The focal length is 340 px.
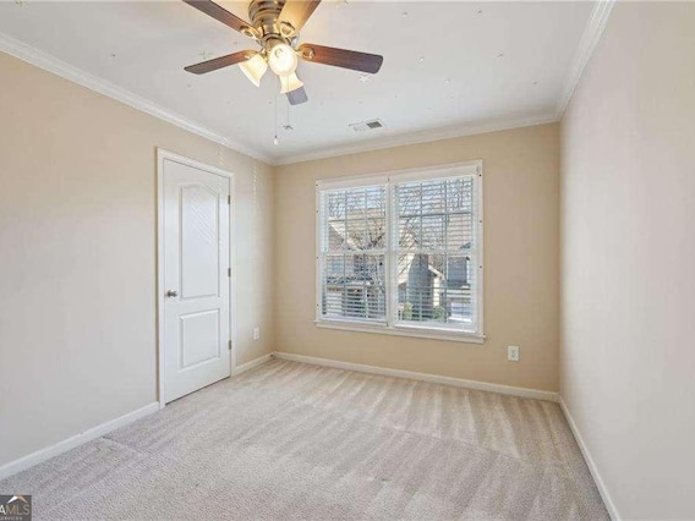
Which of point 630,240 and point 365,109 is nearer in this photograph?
point 630,240

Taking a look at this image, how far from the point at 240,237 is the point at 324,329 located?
1.41m

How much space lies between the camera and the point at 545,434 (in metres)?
2.44

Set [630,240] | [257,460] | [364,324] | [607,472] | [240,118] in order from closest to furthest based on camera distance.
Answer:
[630,240] < [607,472] < [257,460] < [240,118] < [364,324]

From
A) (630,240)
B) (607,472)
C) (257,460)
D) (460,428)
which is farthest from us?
(460,428)

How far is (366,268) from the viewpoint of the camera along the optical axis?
152 inches

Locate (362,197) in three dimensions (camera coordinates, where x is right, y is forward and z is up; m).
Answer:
(0.17, 3.85, 0.71)

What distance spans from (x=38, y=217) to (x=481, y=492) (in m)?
3.05

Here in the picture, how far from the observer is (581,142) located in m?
2.22

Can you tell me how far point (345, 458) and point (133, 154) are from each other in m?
2.71

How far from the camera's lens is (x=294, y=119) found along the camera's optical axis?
3071 mm

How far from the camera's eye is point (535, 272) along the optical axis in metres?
3.06

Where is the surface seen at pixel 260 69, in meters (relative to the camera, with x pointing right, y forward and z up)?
(-0.47, 1.85, 1.03)

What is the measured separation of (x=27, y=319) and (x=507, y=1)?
3193 mm

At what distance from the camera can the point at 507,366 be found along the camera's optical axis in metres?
3.17

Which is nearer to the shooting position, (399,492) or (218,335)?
(399,492)

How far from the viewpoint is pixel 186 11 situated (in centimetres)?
174

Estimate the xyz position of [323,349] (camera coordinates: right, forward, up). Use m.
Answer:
(-0.28, 4.01, -1.03)

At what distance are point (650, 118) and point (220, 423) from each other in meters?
3.05

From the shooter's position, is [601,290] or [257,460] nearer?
[601,290]

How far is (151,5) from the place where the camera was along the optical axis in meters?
1.70

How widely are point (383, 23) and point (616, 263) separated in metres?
1.68

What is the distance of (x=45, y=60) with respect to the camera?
212 centimetres
